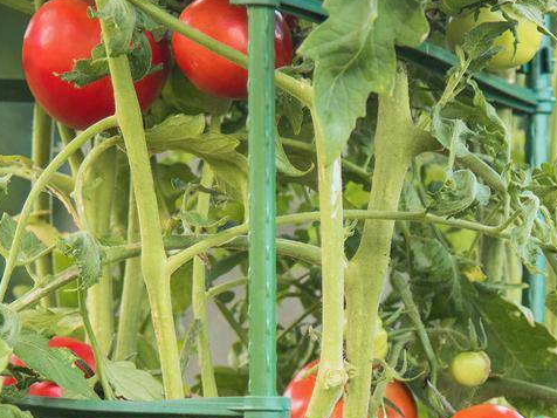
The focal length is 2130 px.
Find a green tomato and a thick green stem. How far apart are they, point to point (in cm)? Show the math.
Green tomato: pixel (504, 43), depth ~ 97.3 cm
Thick green stem: pixel (359, 347), depth ~ 96.8 cm
Difference across the image ~ 15.4 cm
Depth difference = 97.3 - 96.8 = 0.5 cm
Distance = sqrt(difference across the image**2 + depth difference**2) = sqrt(15.4**2 + 0.5**2) = 15.4 cm
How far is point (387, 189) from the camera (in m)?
0.977
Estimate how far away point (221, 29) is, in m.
0.953
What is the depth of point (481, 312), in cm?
109.7
